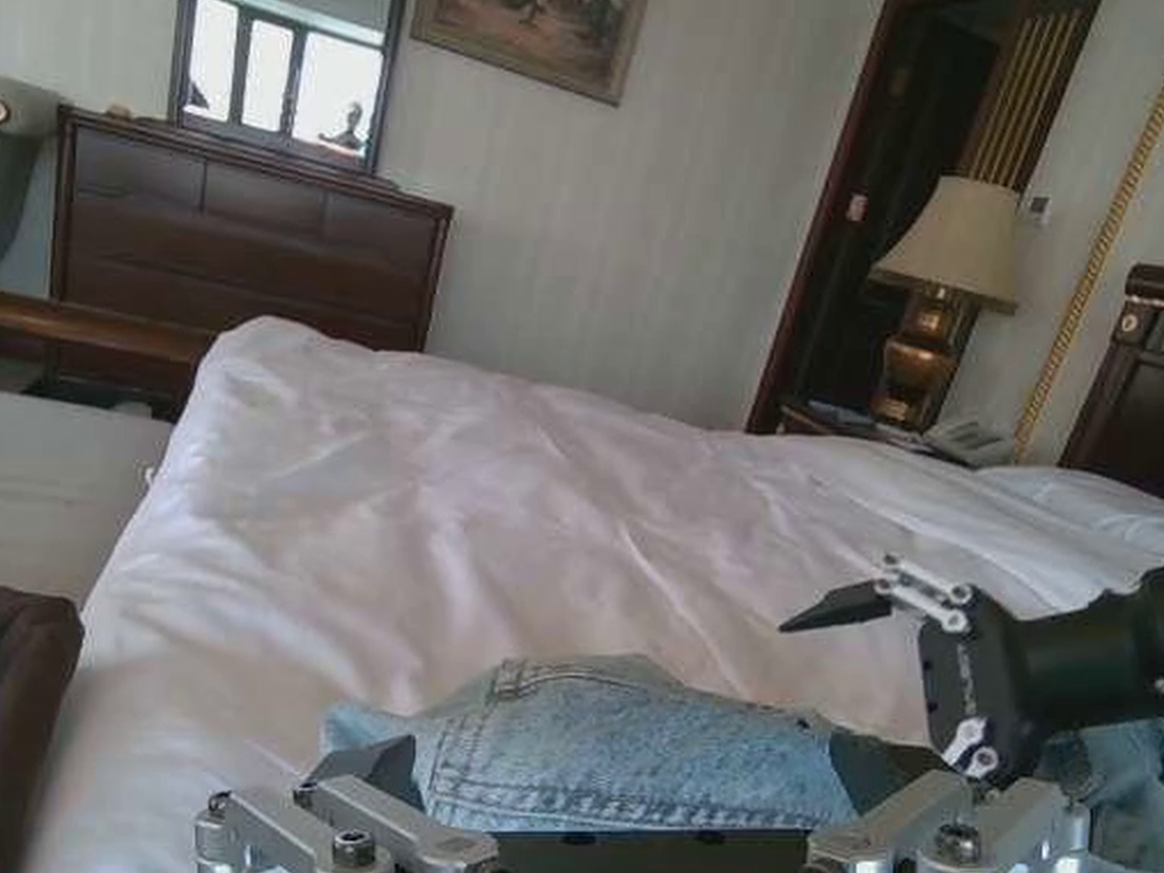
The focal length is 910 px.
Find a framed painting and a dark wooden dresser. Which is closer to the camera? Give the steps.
Framed painting: pixel (561, 33), depth ≈ 323.7 cm
Dark wooden dresser: pixel (184, 228), depth ≈ 279.6 cm
Compare the depths: 279.6 < 323.7
Closer: dark wooden dresser
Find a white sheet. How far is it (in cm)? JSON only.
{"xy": [368, 527], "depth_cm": 80.5}
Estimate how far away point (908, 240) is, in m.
2.616
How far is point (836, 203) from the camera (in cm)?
366.7
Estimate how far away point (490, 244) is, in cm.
348.4
